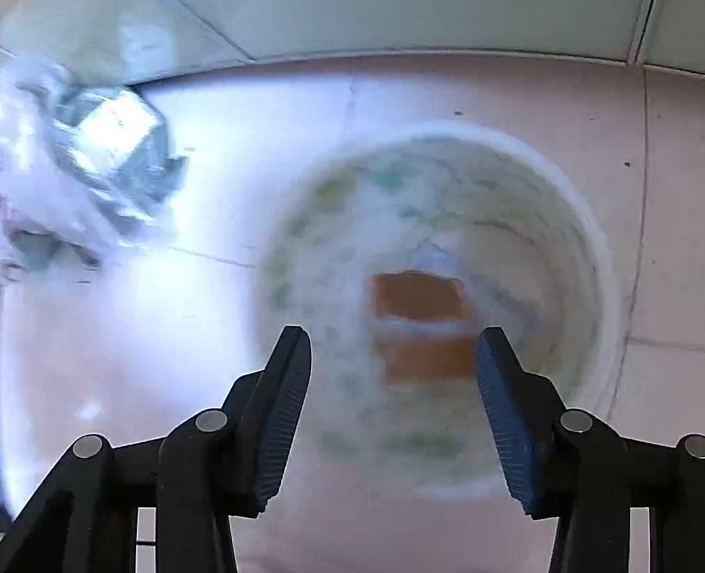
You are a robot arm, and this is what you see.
What's the distance to the point at [534, 25] from the camera position?
A) 4.9 cm B) 22.8 cm C) 10.6 cm D) 49.4 cm
B)

Work out which of the point at [535, 488] and the point at [199, 173] is closer to the camera.
A) the point at [535, 488] B) the point at [199, 173]
A)

How far does the point at [146, 413] sit from the point at [684, 219]?
A) 105.2 cm B) 54.6 cm C) 28.3 cm D) 202.7 cm
B)

